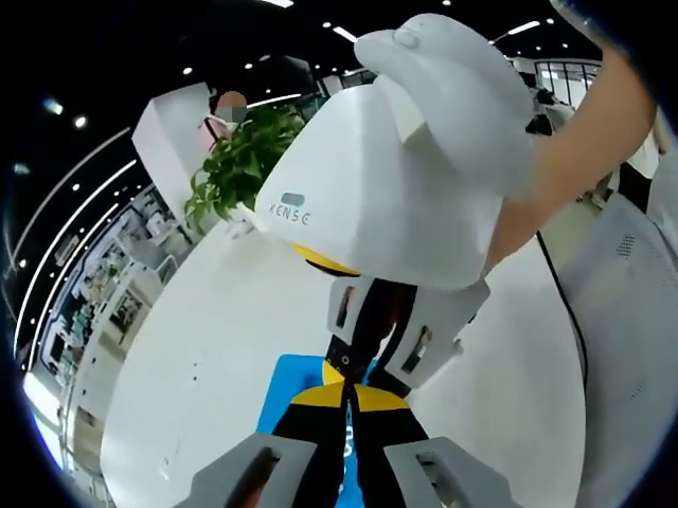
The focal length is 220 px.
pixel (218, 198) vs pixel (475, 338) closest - pixel (475, 338)
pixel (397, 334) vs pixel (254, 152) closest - pixel (397, 334)
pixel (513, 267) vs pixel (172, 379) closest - pixel (513, 267)
